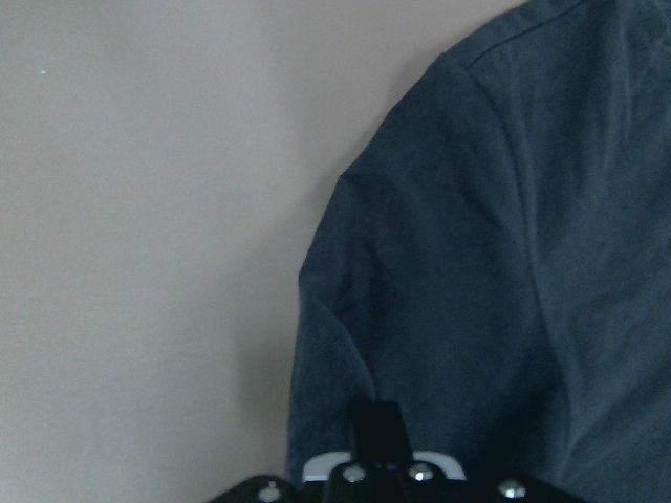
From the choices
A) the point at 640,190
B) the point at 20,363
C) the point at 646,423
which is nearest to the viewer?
the point at 20,363

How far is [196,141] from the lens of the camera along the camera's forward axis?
0.724 ft

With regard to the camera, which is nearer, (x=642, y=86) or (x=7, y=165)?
(x=7, y=165)

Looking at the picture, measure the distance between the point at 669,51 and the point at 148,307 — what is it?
29.0 centimetres

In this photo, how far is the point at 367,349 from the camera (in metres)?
0.195

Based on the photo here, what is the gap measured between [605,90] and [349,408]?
0.687ft

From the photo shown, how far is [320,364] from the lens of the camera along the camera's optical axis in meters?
0.181

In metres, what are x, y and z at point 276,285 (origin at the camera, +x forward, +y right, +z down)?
(0.209, -0.026, 0.013)

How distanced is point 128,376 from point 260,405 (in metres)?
0.054

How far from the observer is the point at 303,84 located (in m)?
0.235

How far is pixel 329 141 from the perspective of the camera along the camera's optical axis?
229 millimetres

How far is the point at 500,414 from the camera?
0.200 m

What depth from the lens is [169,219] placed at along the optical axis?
0.210 metres

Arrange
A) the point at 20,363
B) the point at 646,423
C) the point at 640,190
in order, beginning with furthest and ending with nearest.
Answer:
the point at 640,190 > the point at 646,423 > the point at 20,363

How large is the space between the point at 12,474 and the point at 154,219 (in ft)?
0.360

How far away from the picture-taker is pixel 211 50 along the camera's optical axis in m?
0.233

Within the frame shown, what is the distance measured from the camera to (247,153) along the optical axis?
0.729ft

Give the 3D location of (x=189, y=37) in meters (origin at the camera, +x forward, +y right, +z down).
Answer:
(0.233, -0.070, -0.104)

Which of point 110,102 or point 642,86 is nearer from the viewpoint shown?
point 110,102

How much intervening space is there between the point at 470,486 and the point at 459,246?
122mm

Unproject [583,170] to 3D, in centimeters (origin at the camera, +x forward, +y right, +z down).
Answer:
(23.5, 11.9, -4.1)

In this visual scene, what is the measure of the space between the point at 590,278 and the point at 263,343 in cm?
15.3

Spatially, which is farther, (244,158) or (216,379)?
(244,158)
